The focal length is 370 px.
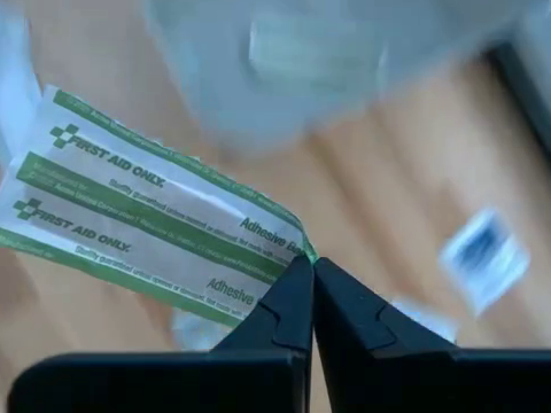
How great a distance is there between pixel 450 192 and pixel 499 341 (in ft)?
0.35

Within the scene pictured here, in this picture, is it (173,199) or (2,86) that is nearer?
(173,199)

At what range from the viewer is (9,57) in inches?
8.25

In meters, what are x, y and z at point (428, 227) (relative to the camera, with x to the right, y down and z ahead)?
(0.101, 0.014, 0.241)

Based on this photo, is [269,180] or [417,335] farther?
[269,180]

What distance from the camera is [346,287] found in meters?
0.08

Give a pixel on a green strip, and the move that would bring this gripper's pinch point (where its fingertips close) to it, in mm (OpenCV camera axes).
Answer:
(146,218), offset (-46, -15, -13)

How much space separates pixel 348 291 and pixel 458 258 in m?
0.20

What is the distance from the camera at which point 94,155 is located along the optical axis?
91 millimetres

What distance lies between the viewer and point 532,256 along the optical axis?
0.825ft

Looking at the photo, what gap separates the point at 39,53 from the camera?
0.21 metres

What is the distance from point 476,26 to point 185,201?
8.70 inches

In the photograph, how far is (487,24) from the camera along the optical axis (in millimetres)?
214

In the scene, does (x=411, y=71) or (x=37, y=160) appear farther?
(x=411, y=71)

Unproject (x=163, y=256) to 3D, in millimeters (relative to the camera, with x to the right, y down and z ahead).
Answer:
(-30, 13, 100)

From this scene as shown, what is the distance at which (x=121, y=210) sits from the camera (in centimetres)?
9.4

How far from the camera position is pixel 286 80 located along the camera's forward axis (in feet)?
0.75

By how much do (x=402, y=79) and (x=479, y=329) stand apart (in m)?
0.17
